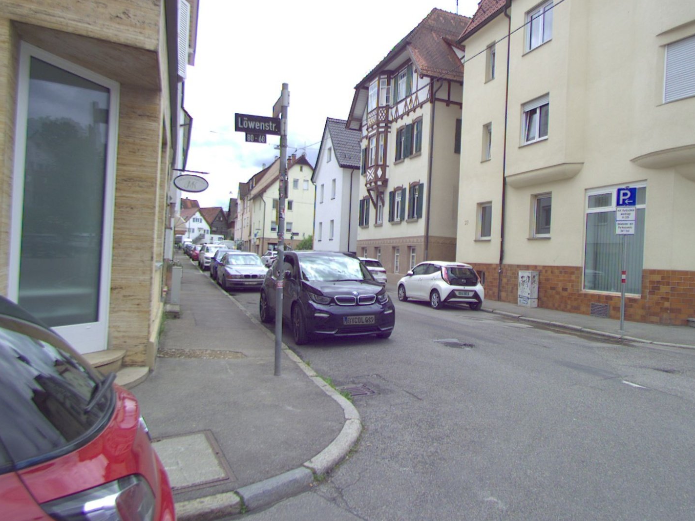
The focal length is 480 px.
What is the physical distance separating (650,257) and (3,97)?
13.2m

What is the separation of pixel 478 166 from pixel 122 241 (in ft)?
52.7

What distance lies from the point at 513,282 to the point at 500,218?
7.97 ft

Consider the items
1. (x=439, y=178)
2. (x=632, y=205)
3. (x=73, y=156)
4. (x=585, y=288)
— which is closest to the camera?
(x=73, y=156)

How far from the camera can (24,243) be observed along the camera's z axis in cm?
450

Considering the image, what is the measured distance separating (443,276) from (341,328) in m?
7.33

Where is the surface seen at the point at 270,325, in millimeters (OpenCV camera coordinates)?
(-1610, 1328, 10311)

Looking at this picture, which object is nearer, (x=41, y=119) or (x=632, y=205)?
(x=41, y=119)

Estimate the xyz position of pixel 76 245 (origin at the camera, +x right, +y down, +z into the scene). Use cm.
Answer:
(-288, -16, 524)

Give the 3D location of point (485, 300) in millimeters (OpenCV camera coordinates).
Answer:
(4883, 1367, 17044)

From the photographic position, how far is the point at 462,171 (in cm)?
2018

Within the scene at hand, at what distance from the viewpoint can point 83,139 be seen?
519cm

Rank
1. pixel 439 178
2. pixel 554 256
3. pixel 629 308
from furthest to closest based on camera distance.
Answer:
pixel 439 178, pixel 554 256, pixel 629 308

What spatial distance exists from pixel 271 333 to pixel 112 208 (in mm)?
4567

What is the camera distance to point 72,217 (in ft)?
16.6

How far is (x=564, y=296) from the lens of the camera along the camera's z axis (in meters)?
14.6

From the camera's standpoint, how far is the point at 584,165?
14.1 meters

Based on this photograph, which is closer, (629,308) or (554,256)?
(629,308)

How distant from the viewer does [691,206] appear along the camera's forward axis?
11.3m

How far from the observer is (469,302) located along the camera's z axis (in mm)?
15368

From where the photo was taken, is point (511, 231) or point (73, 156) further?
point (511, 231)

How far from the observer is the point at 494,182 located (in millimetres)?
18094

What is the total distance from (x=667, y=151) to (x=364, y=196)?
2063 cm
